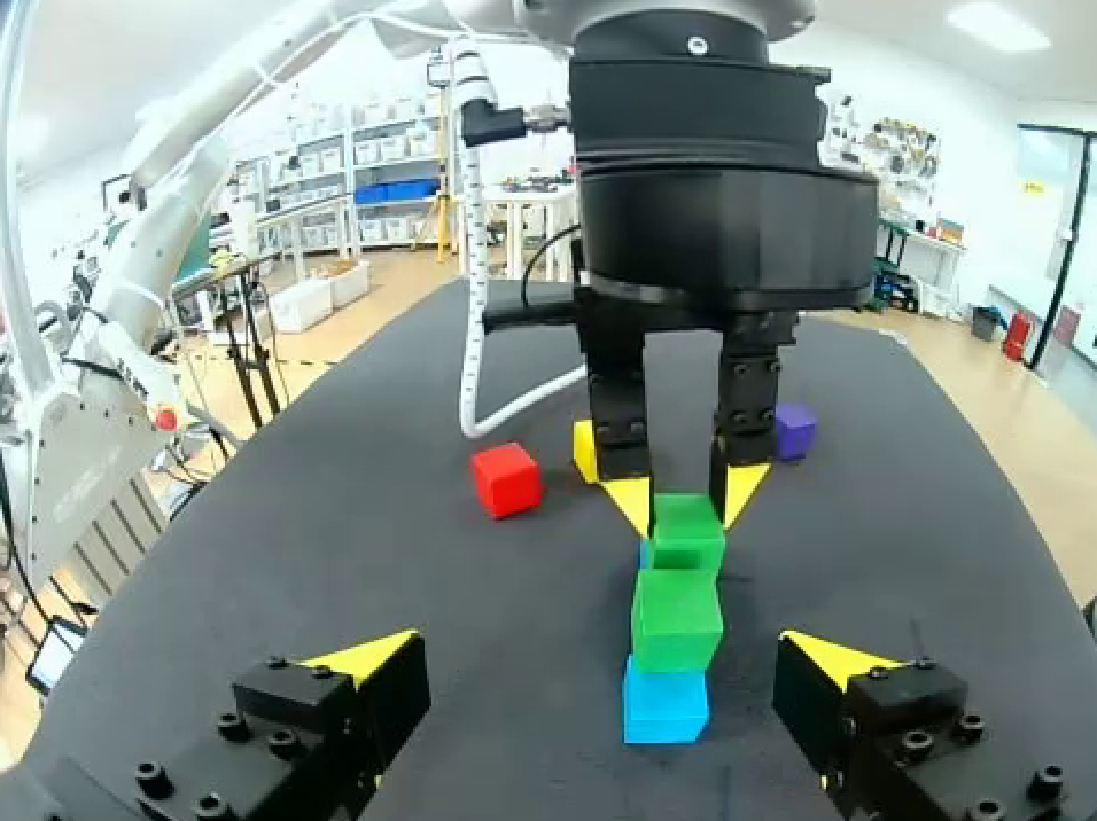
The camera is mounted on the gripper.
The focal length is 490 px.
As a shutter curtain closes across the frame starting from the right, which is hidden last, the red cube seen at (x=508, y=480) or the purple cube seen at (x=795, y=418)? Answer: the red cube
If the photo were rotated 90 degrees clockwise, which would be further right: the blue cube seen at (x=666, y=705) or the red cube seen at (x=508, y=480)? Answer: the red cube
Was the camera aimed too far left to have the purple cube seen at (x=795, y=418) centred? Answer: yes
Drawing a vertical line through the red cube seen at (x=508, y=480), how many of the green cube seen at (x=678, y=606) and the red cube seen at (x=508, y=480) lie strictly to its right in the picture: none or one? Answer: one
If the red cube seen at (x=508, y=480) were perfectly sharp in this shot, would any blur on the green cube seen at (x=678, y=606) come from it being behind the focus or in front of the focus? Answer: in front of the focus
